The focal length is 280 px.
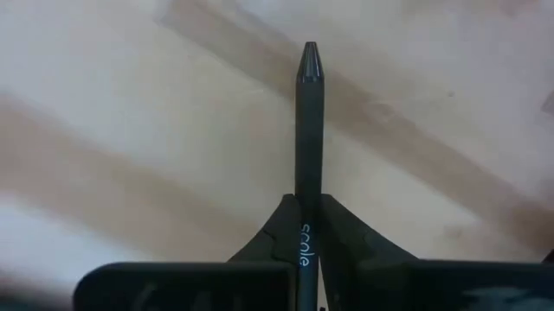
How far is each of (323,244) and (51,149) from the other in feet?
0.357

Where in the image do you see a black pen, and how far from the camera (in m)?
(308,121), 0.095 m

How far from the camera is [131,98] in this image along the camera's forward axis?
107 mm

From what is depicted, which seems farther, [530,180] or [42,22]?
[530,180]

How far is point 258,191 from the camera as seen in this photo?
0.121 metres

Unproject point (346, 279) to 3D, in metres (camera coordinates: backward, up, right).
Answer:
(-0.062, -0.027, 0.015)

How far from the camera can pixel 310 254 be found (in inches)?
3.68

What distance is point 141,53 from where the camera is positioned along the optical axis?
0.103 metres

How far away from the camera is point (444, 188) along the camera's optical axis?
0.426ft

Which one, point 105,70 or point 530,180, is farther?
point 530,180

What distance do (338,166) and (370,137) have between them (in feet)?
0.060

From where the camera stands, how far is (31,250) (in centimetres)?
11.7

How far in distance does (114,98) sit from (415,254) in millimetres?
151

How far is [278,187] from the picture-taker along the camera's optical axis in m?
0.121

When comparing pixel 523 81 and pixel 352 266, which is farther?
pixel 523 81

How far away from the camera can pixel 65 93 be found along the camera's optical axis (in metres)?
0.104

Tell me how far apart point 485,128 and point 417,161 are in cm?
3.4

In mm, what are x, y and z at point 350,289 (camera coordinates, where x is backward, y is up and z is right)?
(-61, -29, 16)
